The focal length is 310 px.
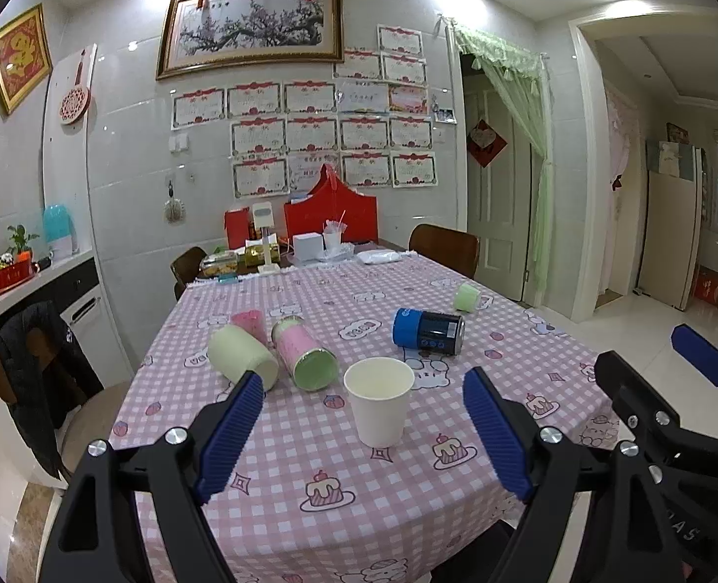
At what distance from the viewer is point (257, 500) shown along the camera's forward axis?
0.242 m

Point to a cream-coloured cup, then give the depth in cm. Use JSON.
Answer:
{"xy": [242, 356], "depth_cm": 39.4}

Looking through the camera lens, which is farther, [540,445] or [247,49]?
[247,49]

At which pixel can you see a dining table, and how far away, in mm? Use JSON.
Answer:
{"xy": [409, 516], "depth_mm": 227}

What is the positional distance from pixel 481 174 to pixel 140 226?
253.2 centimetres

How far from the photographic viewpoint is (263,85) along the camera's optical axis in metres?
1.199

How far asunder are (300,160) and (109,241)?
1104mm

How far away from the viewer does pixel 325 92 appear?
130.4 centimetres

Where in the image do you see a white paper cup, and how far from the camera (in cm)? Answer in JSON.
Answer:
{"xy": [380, 400], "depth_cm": 27.5}

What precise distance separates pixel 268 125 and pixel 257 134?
69 millimetres

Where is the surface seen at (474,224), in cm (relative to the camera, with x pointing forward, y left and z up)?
(255.0, -103.8, 60.6)

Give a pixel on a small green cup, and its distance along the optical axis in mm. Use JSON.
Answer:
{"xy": [467, 297], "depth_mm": 611}

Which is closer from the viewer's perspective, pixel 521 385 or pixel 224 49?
pixel 521 385

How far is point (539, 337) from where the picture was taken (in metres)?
0.510

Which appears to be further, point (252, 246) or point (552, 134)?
point (552, 134)

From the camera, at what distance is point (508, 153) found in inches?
82.82

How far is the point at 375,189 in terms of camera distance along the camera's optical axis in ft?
5.106

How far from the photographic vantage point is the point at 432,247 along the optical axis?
4.023 feet

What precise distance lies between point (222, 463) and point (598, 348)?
7.618 feet

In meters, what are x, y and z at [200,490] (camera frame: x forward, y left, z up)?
(0.061, 0.043, -0.053)

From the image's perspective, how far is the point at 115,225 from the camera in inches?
45.81
